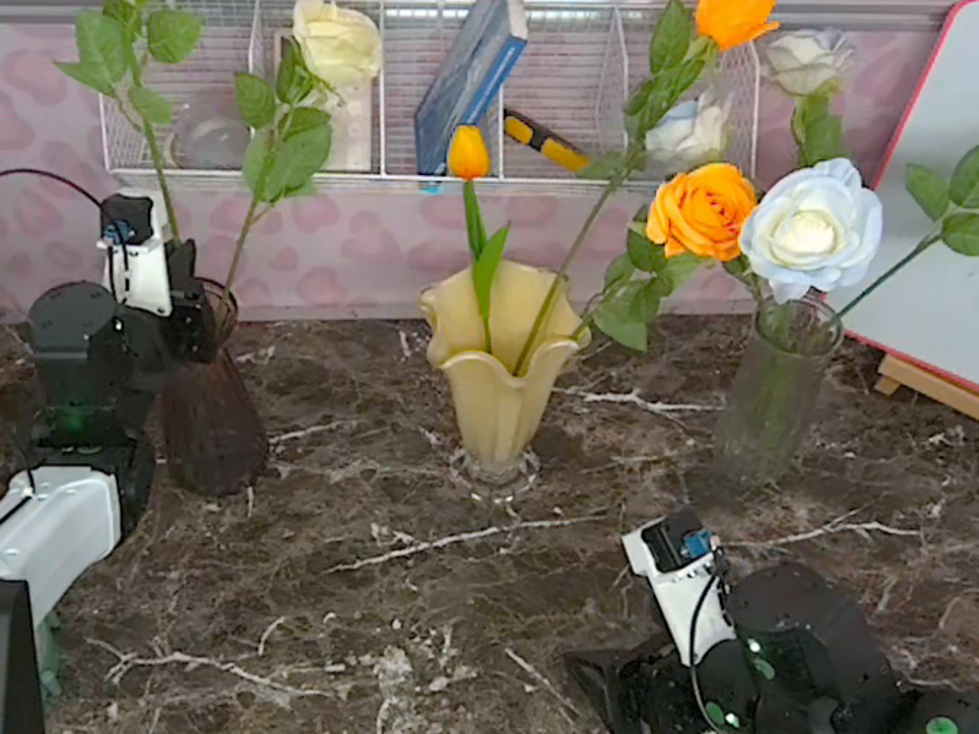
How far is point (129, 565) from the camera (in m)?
1.030
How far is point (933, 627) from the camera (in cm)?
97.8
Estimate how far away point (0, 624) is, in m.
0.504
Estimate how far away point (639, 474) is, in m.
1.092
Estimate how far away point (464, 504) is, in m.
1.073
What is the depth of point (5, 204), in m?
1.161
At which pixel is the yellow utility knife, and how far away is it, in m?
(527, 129), 0.999 m
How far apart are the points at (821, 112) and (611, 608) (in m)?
0.471
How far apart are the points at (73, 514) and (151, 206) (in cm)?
25.1
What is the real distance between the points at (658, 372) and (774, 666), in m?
0.610
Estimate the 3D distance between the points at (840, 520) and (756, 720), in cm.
46.2
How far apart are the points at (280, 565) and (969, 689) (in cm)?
62.5
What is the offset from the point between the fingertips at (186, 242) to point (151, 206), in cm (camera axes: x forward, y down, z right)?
-12.0, -0.8, 0.2
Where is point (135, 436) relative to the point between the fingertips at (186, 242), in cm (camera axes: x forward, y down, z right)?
-15.4, 15.7, 0.0
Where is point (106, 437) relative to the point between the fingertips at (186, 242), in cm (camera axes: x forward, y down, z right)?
-15.1, 15.8, -2.1
